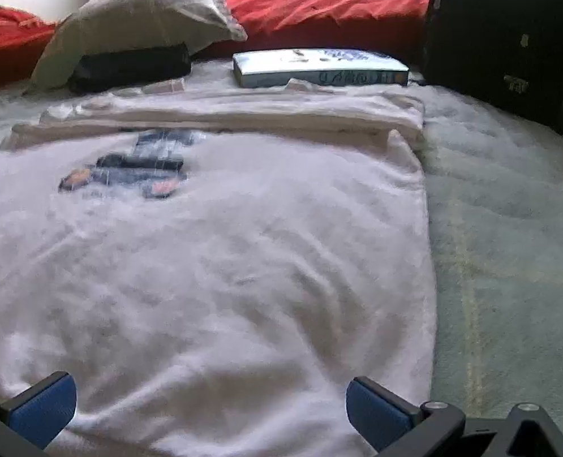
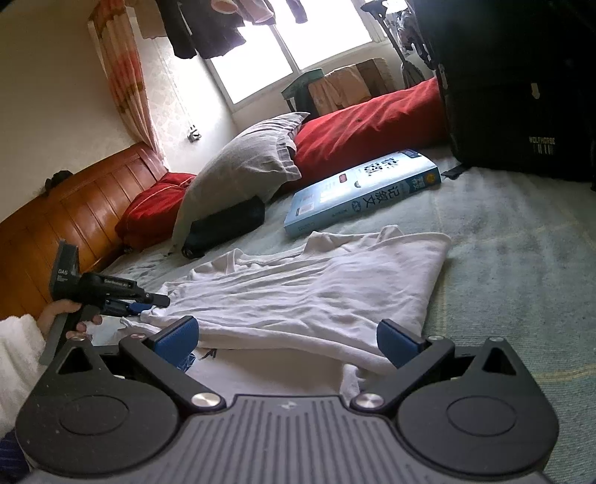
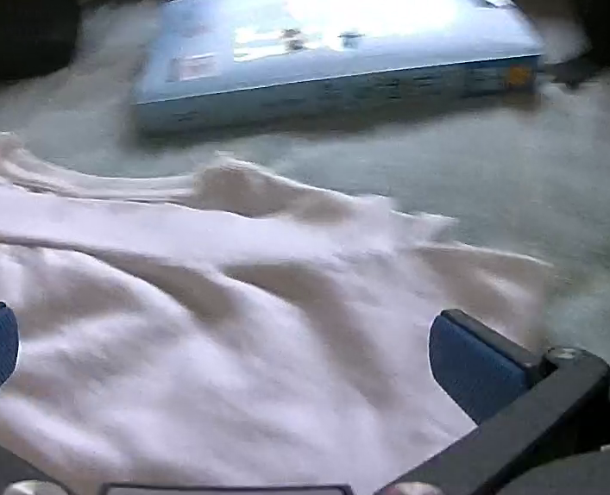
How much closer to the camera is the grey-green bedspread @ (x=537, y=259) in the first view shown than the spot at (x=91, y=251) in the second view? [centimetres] 96.1 centimetres
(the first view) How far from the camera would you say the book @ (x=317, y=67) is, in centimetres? 59.8 centimetres
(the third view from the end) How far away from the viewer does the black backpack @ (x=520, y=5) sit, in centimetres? 51.2 centimetres
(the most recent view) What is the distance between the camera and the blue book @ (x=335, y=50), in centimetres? 39.9 centimetres
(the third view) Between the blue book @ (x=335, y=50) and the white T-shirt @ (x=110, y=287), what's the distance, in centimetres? 21.9 centimetres
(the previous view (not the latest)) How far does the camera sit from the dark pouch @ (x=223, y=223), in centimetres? 61.2 centimetres
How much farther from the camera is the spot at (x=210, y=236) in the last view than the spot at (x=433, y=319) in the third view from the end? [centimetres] 12.0 centimetres
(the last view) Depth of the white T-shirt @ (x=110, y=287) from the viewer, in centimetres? 26.9 centimetres
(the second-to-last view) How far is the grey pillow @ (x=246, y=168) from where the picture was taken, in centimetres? 63.3 centimetres
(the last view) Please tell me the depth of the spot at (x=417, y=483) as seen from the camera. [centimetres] 6.6 centimetres
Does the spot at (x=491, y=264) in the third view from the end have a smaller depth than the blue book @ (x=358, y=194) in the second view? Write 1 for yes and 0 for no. 1
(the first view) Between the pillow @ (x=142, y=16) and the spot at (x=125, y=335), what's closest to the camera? The spot at (x=125, y=335)
